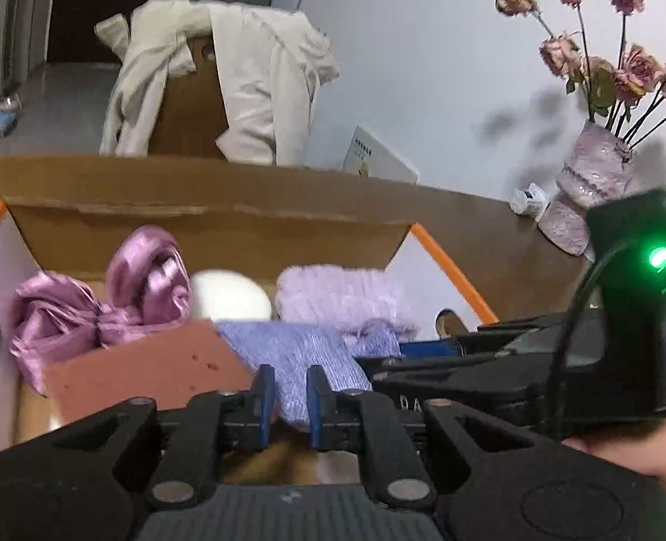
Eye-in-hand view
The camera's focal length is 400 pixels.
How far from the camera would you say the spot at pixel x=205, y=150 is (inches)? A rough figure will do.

38 inches.

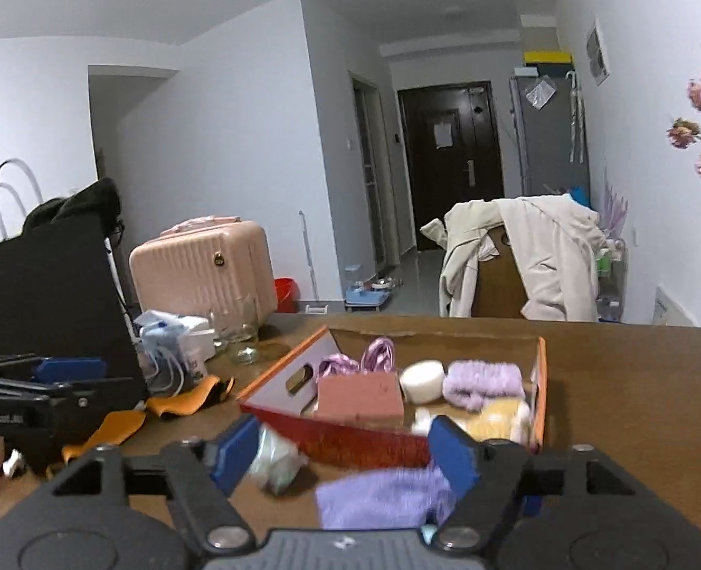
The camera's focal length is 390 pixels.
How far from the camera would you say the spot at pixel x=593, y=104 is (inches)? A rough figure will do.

81 inches.

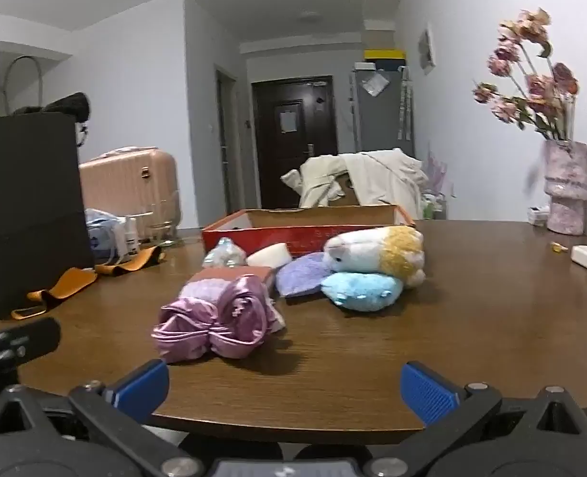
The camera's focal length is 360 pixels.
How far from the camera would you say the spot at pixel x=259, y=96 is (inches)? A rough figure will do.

195 inches.

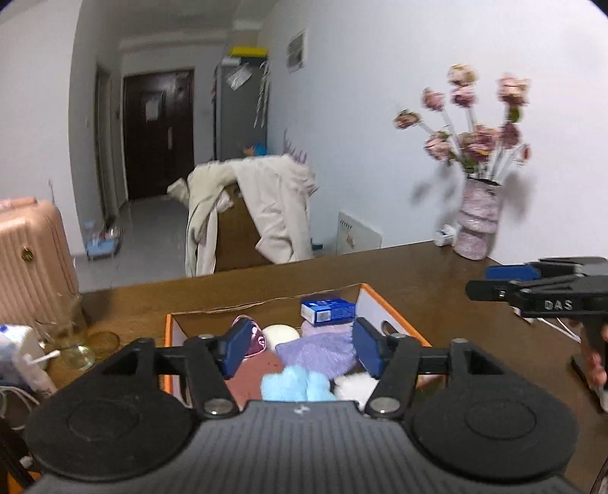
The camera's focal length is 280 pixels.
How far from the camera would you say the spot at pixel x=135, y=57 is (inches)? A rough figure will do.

120 inches.

